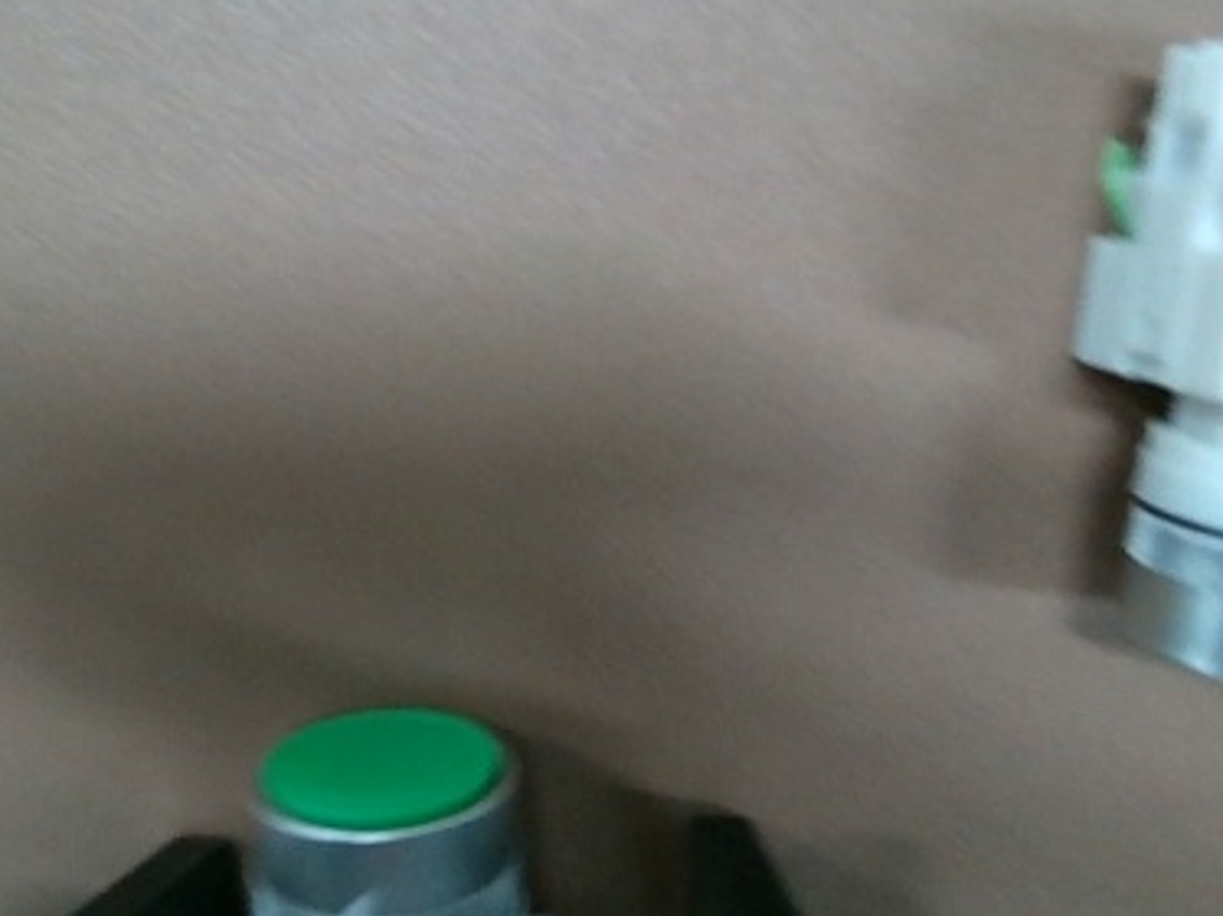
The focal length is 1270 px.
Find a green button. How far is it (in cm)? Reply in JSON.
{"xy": [371, 767], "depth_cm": 12.8}
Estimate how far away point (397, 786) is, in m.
0.125
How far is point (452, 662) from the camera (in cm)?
14.1
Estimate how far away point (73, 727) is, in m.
0.138
